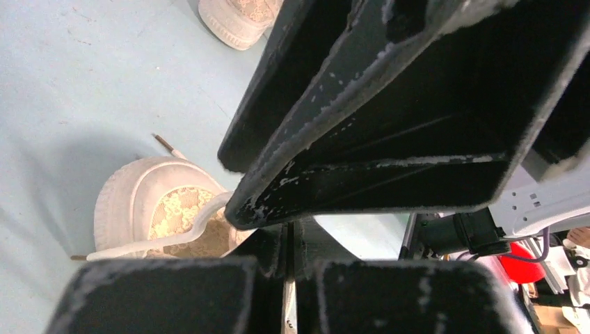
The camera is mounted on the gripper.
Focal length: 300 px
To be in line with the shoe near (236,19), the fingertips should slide 6.6 cm left.
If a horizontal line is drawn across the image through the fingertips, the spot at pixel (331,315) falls below it.
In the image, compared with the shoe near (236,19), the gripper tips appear lower.
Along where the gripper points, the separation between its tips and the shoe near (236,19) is 27.2 cm.
